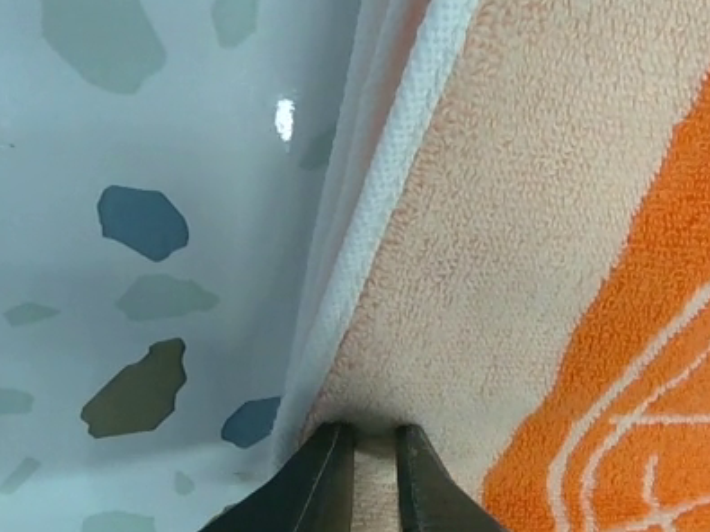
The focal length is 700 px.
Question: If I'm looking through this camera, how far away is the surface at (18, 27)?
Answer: 0.104m.

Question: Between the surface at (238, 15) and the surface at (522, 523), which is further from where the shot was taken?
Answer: The surface at (522, 523).

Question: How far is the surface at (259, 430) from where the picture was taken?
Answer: 0.151m.

